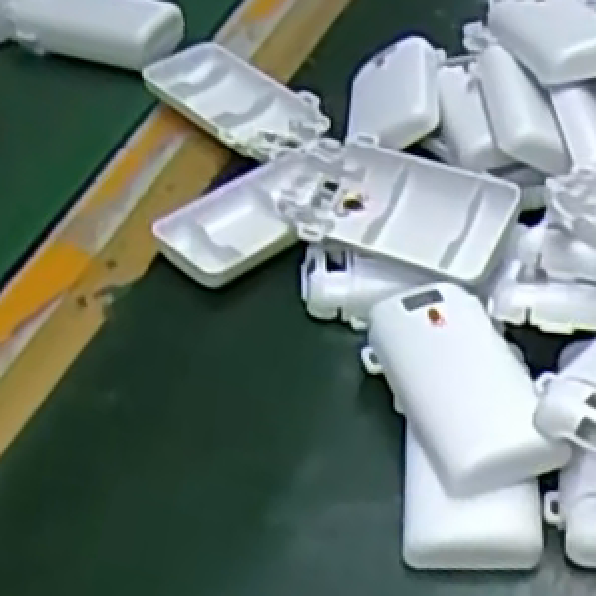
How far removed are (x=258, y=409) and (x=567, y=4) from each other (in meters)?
0.235

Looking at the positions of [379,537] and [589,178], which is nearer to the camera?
[379,537]

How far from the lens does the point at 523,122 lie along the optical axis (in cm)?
47.3

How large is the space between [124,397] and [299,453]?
7.0 centimetres

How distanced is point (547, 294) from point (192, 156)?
8.17 inches

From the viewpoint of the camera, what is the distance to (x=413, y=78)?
535 millimetres

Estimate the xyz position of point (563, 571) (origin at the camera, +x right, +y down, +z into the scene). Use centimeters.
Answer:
(8.2, 8.5, 37.5)

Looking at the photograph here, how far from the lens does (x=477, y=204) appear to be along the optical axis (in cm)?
46.0

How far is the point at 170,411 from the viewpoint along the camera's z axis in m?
0.440

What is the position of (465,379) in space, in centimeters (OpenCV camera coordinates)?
(5.6, 2.7, 40.6)

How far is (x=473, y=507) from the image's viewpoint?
382mm

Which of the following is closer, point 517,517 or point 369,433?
point 517,517

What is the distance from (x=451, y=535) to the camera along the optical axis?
377mm

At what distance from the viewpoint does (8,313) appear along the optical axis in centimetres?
48.7

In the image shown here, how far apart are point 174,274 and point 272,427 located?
0.093 meters

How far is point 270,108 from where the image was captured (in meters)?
0.577

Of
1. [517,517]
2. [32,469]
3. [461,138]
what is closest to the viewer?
[517,517]

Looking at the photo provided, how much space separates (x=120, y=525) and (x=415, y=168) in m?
0.180

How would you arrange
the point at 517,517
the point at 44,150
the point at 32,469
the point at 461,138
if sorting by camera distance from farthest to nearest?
the point at 44,150, the point at 461,138, the point at 32,469, the point at 517,517

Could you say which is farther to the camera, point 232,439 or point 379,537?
point 232,439

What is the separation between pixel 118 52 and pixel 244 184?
0.533 ft

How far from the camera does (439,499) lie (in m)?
0.386

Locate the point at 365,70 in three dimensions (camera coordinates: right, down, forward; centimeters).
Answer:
(3.2, -10.8, 56.9)
